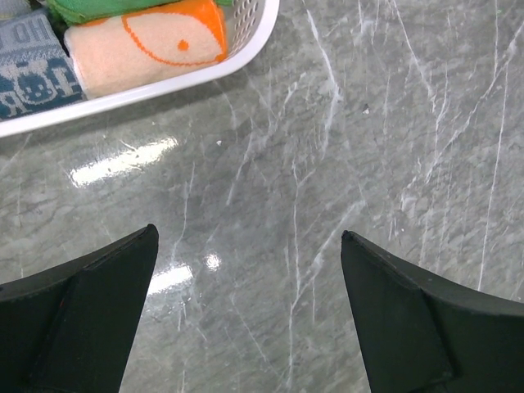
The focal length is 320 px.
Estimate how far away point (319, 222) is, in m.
0.380
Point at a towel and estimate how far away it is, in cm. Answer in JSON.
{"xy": [135, 49], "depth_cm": 25.5}
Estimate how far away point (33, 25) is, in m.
0.236
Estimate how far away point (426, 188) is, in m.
0.413
